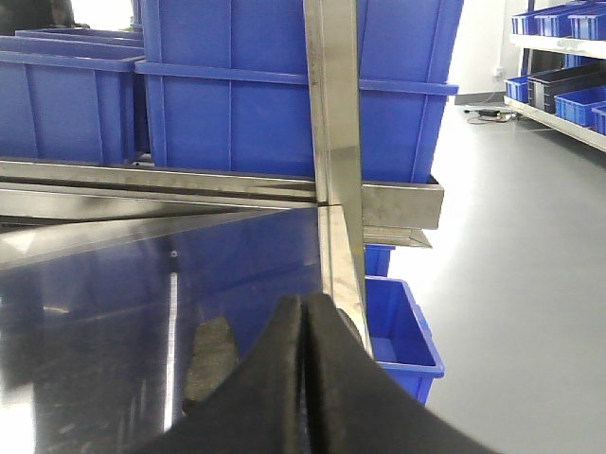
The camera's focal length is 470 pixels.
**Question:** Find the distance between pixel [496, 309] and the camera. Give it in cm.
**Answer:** 177cm

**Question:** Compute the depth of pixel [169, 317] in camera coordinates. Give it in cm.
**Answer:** 43cm

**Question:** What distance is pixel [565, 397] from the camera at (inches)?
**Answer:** 53in

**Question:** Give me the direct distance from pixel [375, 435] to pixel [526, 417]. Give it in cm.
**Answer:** 148cm

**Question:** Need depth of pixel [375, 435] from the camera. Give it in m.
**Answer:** 0.06m

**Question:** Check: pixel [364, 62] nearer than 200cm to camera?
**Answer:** yes

